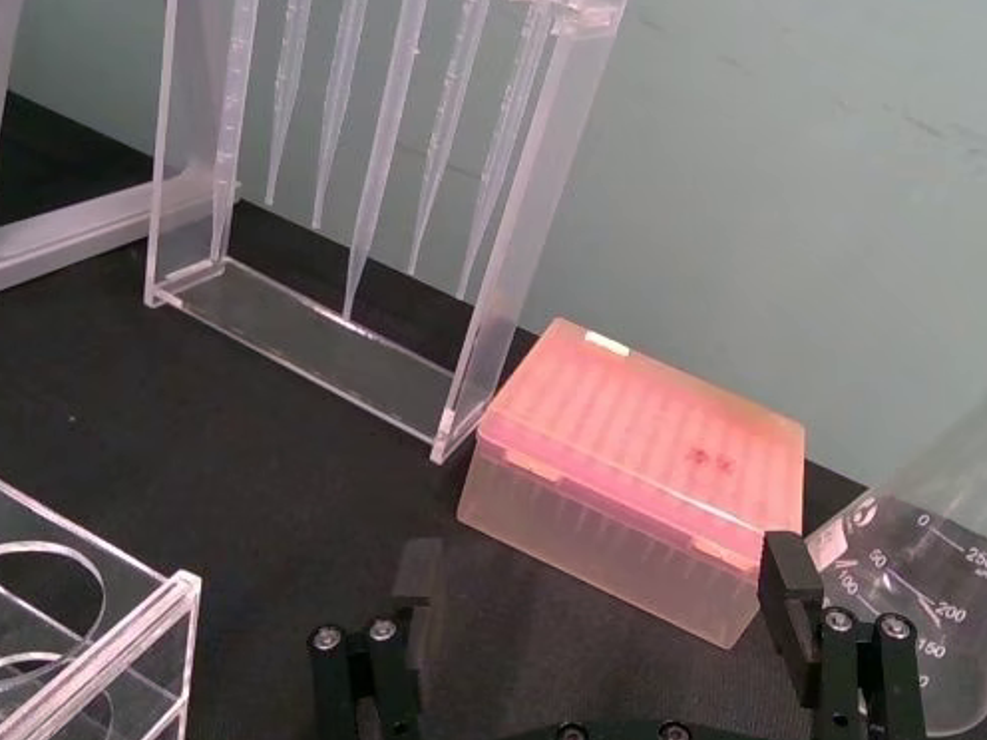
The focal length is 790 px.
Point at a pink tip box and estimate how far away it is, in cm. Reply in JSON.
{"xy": [627, 472], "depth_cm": 26.8}
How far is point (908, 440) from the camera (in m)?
0.695
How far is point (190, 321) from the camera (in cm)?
35.0
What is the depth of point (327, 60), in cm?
73.2
